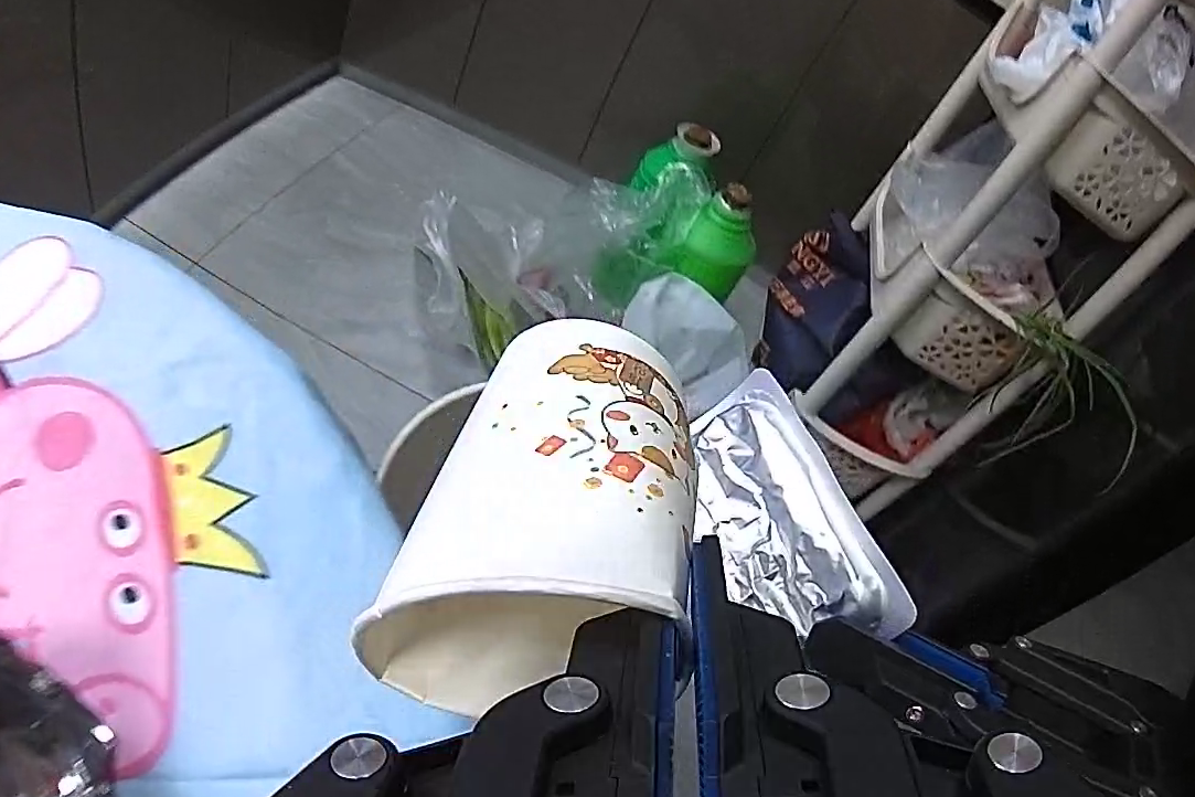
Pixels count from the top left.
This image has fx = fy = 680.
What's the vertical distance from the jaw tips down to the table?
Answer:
4.6 in
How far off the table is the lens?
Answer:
9.0 in
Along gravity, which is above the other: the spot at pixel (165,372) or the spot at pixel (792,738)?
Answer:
the spot at pixel (792,738)
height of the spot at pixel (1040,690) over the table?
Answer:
4.0 in
